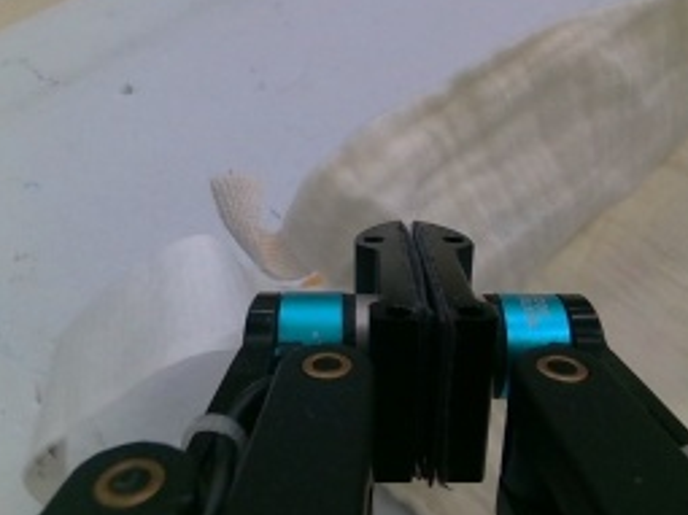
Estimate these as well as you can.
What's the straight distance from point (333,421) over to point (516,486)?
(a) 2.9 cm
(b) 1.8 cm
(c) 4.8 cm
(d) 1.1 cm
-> a
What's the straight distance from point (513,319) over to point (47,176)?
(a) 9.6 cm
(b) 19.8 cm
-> b
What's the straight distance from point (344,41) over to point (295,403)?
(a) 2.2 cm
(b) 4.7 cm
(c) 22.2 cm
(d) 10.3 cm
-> c
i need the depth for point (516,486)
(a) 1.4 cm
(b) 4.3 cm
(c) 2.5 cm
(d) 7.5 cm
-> d
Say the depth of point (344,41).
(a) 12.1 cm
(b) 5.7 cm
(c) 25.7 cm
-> c
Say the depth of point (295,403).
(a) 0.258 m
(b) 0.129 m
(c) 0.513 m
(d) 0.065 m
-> d
